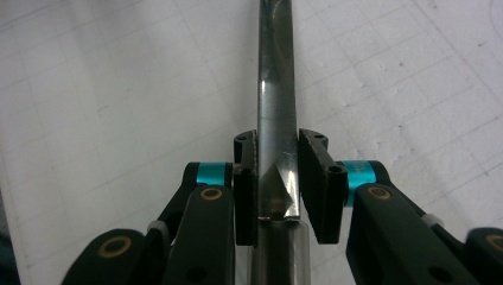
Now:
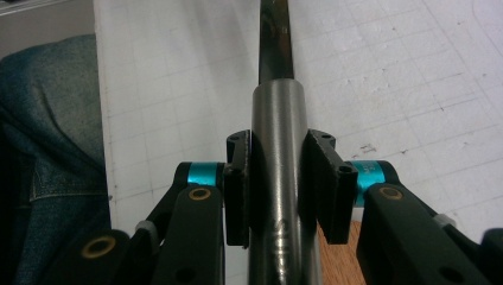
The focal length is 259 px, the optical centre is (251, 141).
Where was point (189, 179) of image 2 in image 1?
on the gripper
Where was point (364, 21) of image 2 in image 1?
[362, 59]
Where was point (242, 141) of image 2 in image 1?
on the gripper
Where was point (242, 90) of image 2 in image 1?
hidden
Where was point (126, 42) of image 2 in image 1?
[38, 137]
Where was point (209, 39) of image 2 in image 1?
[157, 117]
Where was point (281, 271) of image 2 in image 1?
moved
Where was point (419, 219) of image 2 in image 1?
on the gripper
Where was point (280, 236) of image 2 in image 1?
moved
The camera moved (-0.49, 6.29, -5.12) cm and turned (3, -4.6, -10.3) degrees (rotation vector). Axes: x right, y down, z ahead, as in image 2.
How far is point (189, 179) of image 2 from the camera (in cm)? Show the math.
Same point in image 1: it moves with the camera, so can't triangulate
Depth by eye ~ 7.2 cm
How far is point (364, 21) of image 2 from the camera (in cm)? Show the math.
Same point in image 1: (362, 59)
Lens distortion: small
Corrected for the turn = (362, 59) rotated by (-3, 4.6, 10.3) degrees = (398, 94)
Disparity in y = 94 - 21 = 73 px
Pixels from centre = 94 - 141 = -47 px
Depth = (focal length * move down - pixels from centre * move ahead) / disparity = (259 * 6.29 - (-47) * (-5.12)) / 73 = (1629.11 - 240.64) / 73 = 1388.47 / 73 = 19.0 cm
